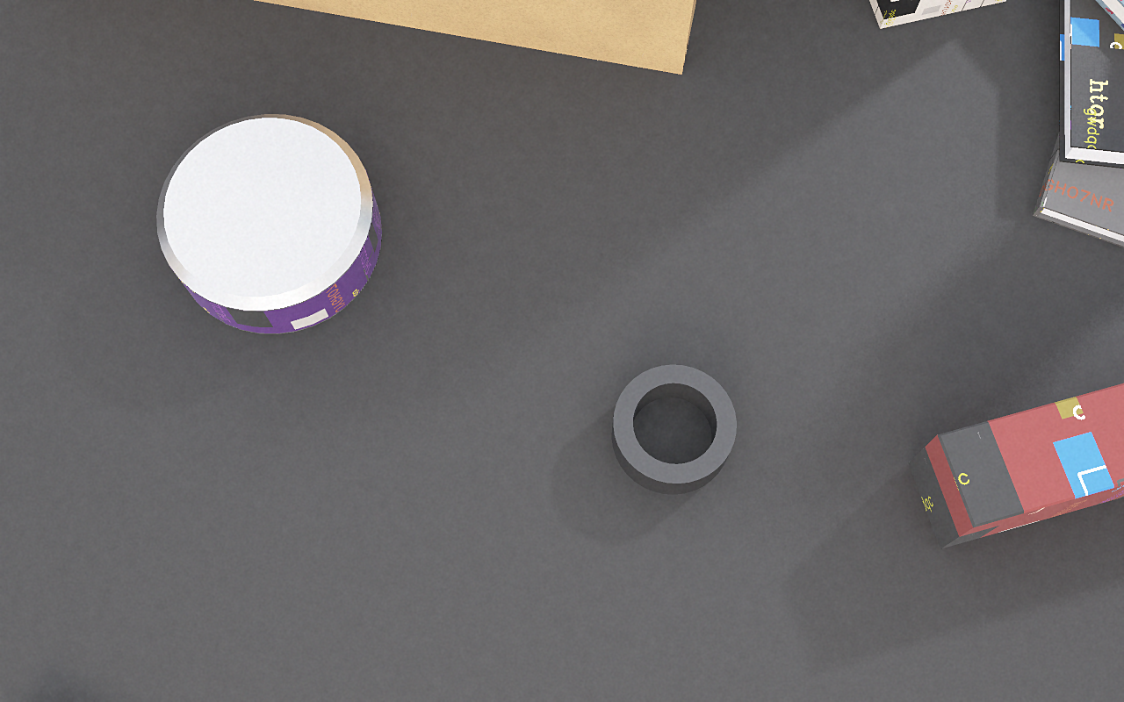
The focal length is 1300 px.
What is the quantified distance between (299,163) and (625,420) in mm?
164

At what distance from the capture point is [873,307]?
529mm

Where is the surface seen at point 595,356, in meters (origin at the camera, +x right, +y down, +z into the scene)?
(0.014, 0.002, 0.523)

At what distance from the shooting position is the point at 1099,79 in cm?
53.6

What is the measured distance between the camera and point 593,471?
1.664 feet

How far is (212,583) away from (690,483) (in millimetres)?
186

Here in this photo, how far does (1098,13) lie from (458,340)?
302 millimetres

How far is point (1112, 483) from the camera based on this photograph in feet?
1.510

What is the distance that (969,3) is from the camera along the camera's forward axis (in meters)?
0.568

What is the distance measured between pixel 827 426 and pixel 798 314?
4.8cm

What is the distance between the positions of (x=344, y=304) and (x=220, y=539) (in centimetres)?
10.4

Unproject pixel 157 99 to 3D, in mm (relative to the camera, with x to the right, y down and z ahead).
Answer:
(-175, -109, 561)

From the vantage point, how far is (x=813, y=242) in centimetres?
53.8

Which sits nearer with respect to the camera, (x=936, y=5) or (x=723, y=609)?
(x=723, y=609)

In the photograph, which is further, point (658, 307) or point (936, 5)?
point (936, 5)

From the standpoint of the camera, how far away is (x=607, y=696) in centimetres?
48.0

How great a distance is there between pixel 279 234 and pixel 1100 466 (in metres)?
0.316

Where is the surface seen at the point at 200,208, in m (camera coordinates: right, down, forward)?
(-0.141, -0.056, 0.506)

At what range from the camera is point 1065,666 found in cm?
48.2

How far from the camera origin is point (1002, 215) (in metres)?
0.542
